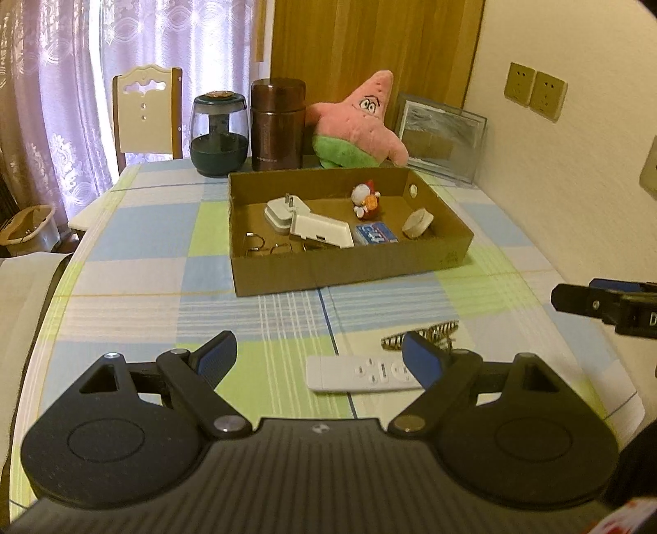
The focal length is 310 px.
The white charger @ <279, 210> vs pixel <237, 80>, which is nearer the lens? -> the white charger @ <279, 210>
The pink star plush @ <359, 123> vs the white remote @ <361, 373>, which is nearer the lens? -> the white remote
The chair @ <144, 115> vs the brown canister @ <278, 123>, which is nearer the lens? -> the brown canister
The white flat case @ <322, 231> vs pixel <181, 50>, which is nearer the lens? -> the white flat case @ <322, 231>
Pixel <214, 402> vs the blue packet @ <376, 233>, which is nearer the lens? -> pixel <214, 402>
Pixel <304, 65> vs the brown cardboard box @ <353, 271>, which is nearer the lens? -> the brown cardboard box @ <353, 271>
